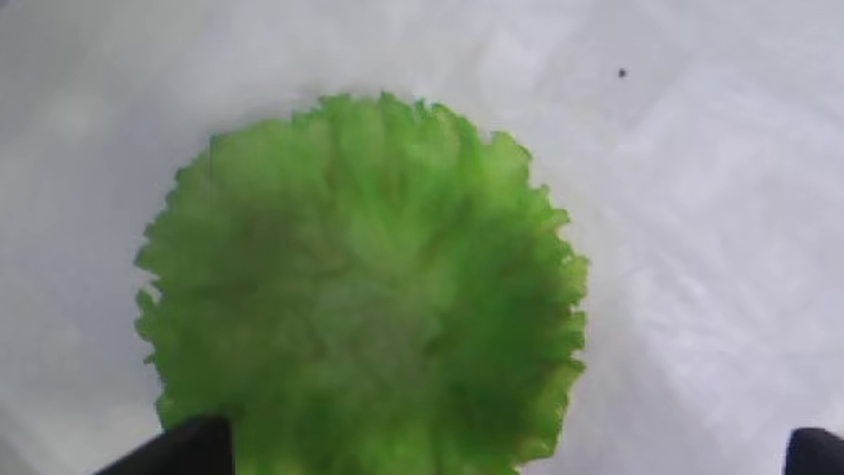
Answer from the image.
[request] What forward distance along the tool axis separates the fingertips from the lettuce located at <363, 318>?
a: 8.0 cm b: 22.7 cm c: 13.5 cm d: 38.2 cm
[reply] a
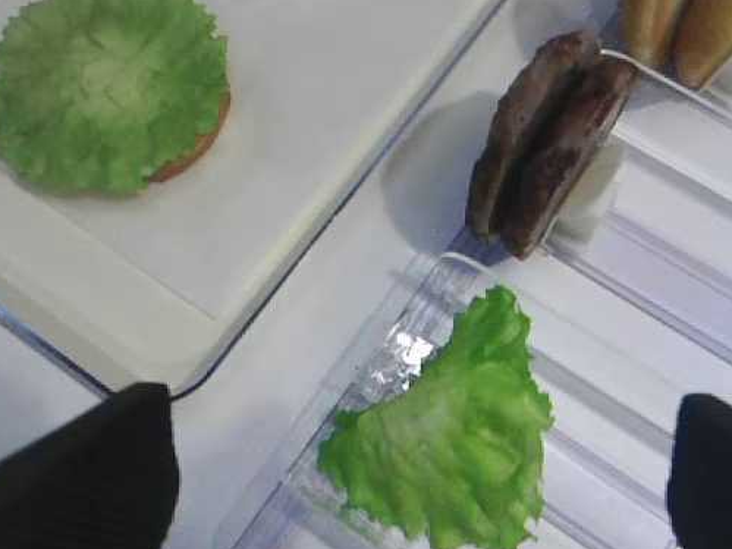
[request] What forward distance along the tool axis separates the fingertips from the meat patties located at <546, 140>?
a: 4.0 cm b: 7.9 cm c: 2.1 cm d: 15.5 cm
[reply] d
